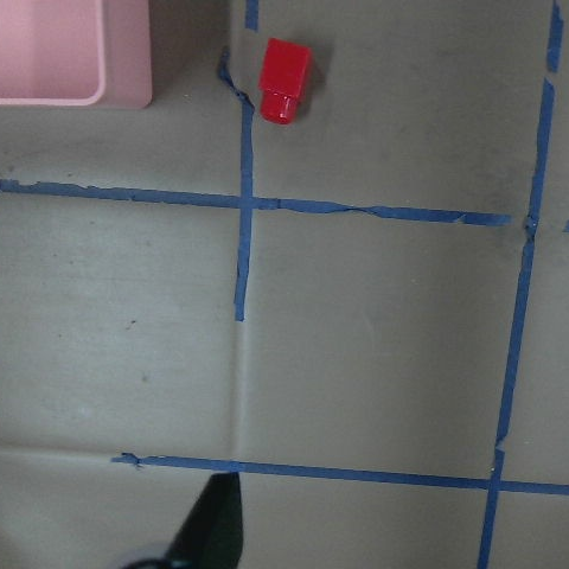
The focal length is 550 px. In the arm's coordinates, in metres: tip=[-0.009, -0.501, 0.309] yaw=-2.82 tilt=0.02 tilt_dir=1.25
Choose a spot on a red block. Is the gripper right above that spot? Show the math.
Red block: at (285, 76)
Going straight down, the gripper lands at: (384, 305)
Gap right in the image ≈ -0.071 m
Gap up in the image ≈ 0.181 m
Image right, in the arm's axes = (cos(yaw), sin(yaw)) = (cos(-2.82), sin(-2.82)) = (-0.949, -0.316)
Image up, in the arm's axes = (-sin(yaw), cos(yaw)) = (0.316, -0.949)
Move = gap right × image right + gap up × image up = -0.071 × (-0.949, -0.316) + 0.181 × (0.316, -0.949) = (0.125, -0.149) m
Target = tip + move = (-0.009, -0.501) + (0.125, -0.149) = (0.116, -0.650) m
Length of the move = √(0.125² + (-0.149)²) = 0.194 m
Lined up (within 0.02 m)? 0.194 ≥ 0.02, so no
